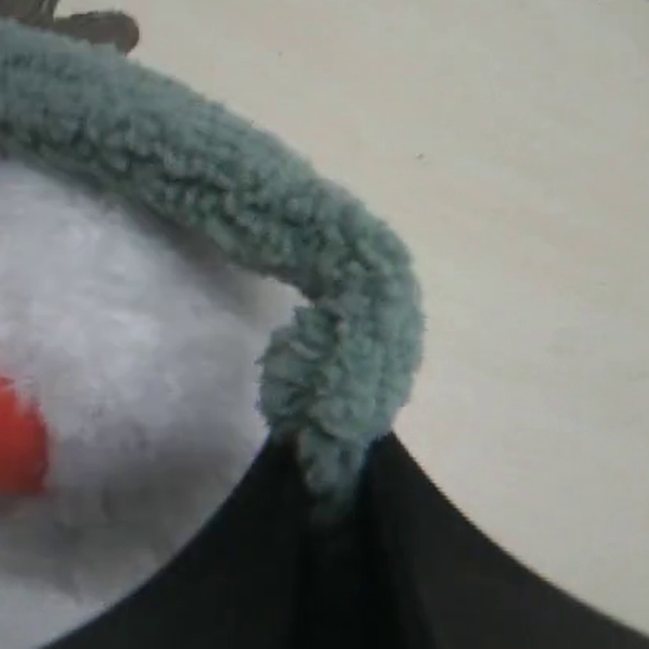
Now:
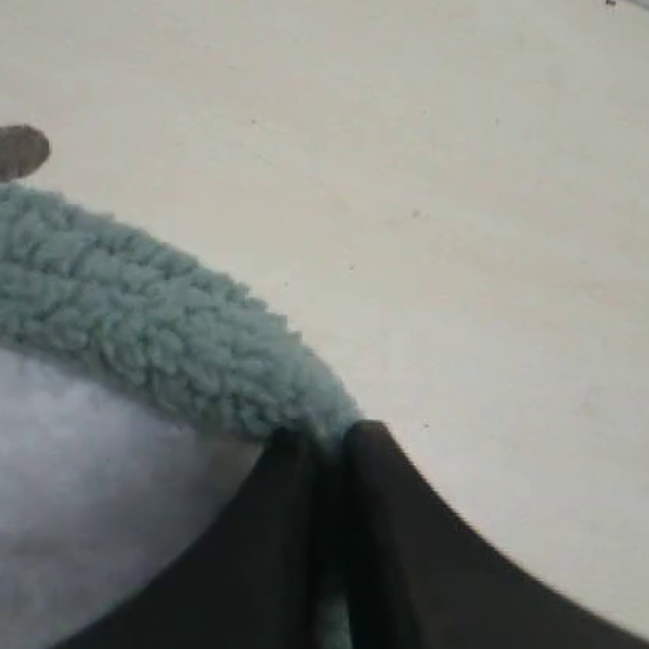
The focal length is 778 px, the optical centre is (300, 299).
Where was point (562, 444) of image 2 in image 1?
[536, 372]
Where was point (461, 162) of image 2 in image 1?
[463, 111]
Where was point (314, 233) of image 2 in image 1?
[331, 164]
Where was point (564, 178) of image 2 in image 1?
[551, 135]
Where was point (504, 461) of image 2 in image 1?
[485, 384]
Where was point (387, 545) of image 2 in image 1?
on the gripper
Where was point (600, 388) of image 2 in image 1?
[570, 326]
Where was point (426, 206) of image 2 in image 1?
[431, 149]
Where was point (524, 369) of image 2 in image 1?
[507, 304]
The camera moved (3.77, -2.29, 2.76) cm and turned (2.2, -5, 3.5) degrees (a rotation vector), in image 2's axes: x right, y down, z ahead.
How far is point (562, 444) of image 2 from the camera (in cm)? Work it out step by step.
In image 1: (536, 372)
Lens distortion: small
Without the rotation = (536, 372) rotated by (-2.2, 5, -3.5) degrees = (619, 388)
Disparity in x = 619 − 562 = 57 px
Pixels from centre = 619 − 300 = 319 px
Depth = (focal length × move right − pixels from centre × move ahead) ÷ disparity = (778 × 3.77 − 319 × 2.76) ÷ 57 = (2933.06 − 880.44) ÷ 57 = 2052.62 ÷ 57 = 36.0 cm
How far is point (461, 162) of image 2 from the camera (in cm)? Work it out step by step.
In image 1: (463, 111)
Lens distortion: small
Without the rotation = (463, 111) rotated by (-2.2, 5, -3.5) degrees = (522, 127)
Disparity in x = 522 − 461 = 61 px
Pixels from centre = 522 − 300 = 222 px
Depth = (focal length × move right − pixels from centre × move ahead) ÷ disparity = (778 × 3.77 − 222 × 2.76) ÷ 61 = (2933.06 − 612.72) ÷ 61 = 2320.34 ÷ 61 = 38.0 cm
